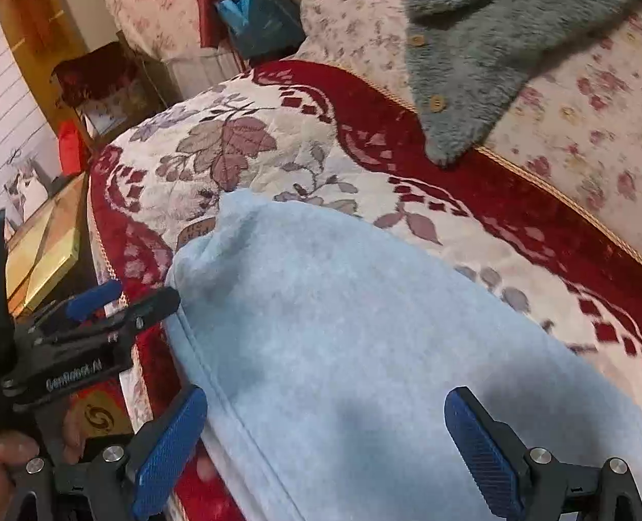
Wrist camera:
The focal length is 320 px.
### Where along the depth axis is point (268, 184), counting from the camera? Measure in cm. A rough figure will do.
43

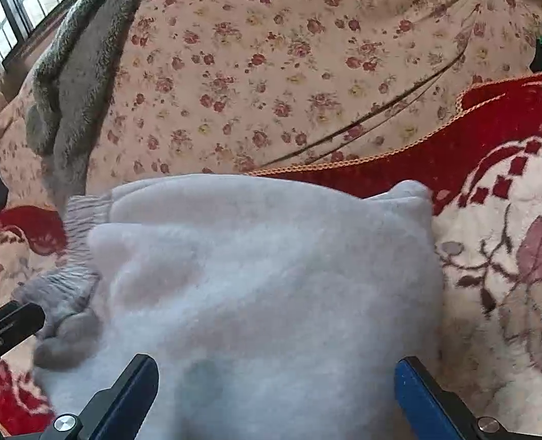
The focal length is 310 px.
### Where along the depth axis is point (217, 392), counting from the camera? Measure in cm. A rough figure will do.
11

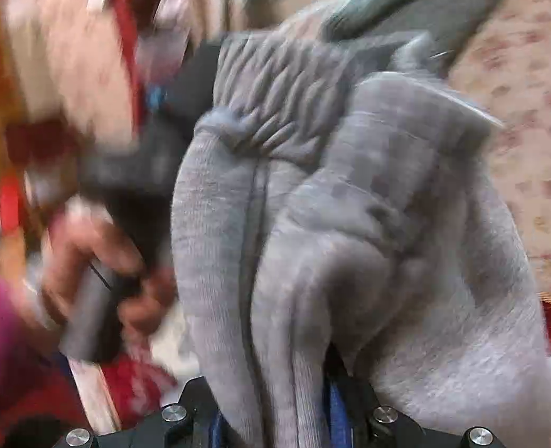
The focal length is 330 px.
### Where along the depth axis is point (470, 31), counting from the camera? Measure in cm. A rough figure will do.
39

